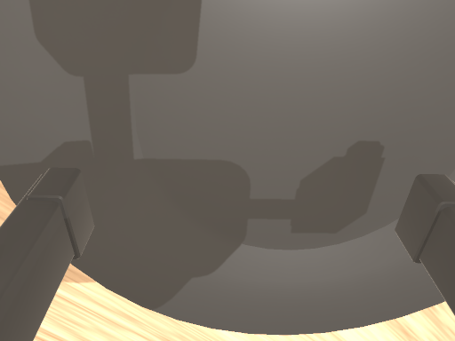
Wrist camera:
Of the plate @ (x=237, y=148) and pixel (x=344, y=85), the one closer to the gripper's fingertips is the plate.
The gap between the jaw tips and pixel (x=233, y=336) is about 153 millimeters.
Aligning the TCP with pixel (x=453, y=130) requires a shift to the right.
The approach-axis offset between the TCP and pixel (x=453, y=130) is 34 millimeters.
